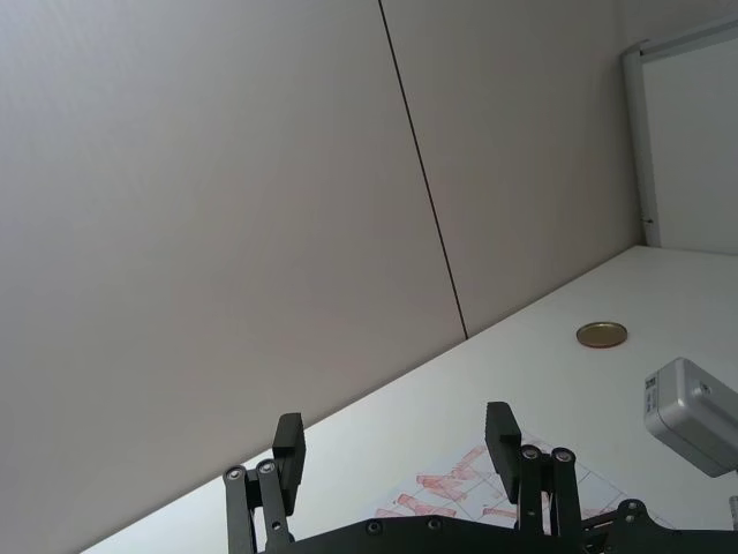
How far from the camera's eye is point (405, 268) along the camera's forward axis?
0.665 meters

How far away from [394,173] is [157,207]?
12.12 inches

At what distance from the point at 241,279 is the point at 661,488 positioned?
0.479 meters

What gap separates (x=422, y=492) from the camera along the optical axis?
457 mm

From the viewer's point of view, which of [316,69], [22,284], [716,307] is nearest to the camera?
[22,284]

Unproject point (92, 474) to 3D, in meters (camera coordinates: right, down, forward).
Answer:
(-0.320, 0.236, 0.518)

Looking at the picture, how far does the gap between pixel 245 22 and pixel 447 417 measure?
1.724ft

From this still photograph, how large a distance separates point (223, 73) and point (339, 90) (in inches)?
5.68

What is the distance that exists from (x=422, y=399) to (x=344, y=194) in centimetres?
29.3

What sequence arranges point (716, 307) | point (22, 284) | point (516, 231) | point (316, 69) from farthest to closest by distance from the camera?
point (516, 231) → point (716, 307) → point (316, 69) → point (22, 284)

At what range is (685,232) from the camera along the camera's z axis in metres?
0.791

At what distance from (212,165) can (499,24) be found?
1.549 ft

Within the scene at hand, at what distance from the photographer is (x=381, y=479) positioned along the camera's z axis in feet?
1.605

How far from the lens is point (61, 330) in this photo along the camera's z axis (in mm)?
485

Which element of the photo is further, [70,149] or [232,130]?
[232,130]

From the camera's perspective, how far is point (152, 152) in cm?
49.9

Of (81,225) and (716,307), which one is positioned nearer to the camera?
(81,225)

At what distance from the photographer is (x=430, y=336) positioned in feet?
2.307

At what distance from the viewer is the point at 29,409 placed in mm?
482

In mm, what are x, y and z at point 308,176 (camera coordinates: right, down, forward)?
(-80, -120, 581)

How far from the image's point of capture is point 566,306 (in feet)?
2.404

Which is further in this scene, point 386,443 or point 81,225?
point 386,443

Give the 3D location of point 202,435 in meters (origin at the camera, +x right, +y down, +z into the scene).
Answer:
(-0.212, 0.208, 0.568)
